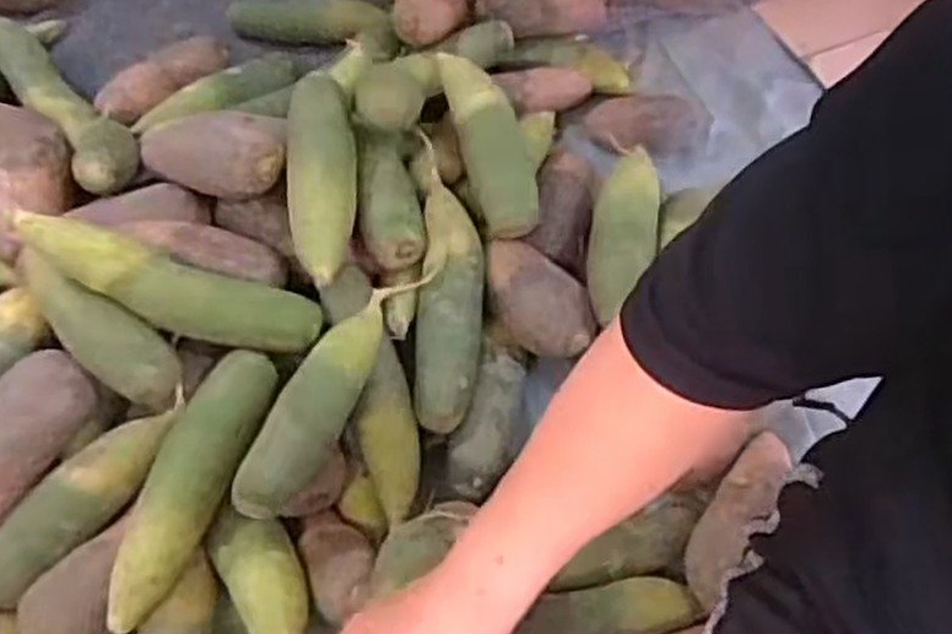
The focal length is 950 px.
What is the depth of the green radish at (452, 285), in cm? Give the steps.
Opposite edges: (429, 139), (423, 428)
Real span ~ 25.2 cm
Span in the image = sqrt((429 - 423)**2 + (428 - 139)**2) = 289 px
Depth = focal length * real span / span in the image = 950 * 25.2 / 289 = 82.8 cm
